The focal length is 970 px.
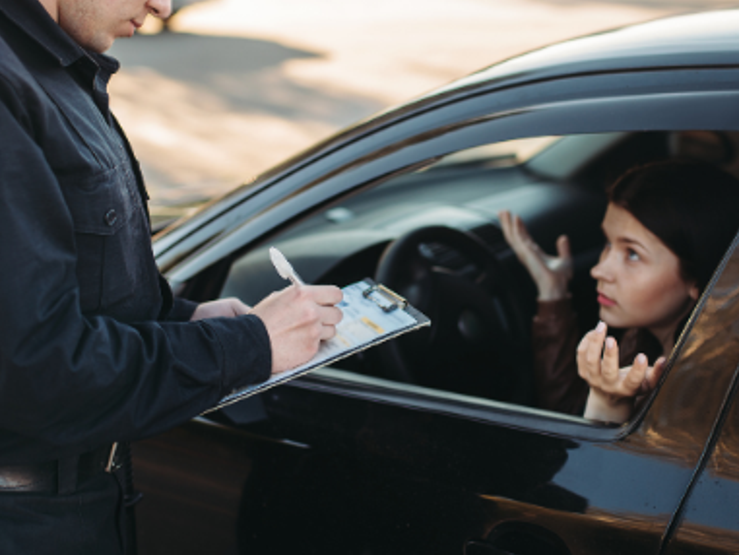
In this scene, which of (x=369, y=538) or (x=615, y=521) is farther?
(x=369, y=538)

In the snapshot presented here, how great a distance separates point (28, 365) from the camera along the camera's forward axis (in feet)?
3.95

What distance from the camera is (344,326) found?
156cm

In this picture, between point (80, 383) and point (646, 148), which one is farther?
point (646, 148)

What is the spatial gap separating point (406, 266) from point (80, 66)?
3.24 ft

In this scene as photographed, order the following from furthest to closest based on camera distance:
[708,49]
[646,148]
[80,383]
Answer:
[646,148] → [708,49] → [80,383]

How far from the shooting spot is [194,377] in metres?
1.37

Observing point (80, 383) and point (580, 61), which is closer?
point (80, 383)

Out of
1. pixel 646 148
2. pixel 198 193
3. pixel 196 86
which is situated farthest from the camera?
pixel 196 86

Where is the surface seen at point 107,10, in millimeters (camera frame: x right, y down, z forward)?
(-370, -377, 1362)

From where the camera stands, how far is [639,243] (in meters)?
1.88

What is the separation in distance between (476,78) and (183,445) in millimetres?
882

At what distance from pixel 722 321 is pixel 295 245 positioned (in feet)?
4.01

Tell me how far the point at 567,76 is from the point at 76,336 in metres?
0.91

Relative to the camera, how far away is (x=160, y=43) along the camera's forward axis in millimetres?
13885

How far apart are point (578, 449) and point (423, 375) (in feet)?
2.13

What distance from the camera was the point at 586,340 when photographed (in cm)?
166

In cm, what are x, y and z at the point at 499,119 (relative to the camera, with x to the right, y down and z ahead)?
(22, -27, 166)

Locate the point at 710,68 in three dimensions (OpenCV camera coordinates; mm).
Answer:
(530, -324, 1482)

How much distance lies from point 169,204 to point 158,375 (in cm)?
201

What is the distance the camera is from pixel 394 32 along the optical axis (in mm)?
14107

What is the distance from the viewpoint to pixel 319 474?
170 centimetres

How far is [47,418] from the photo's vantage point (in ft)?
4.15
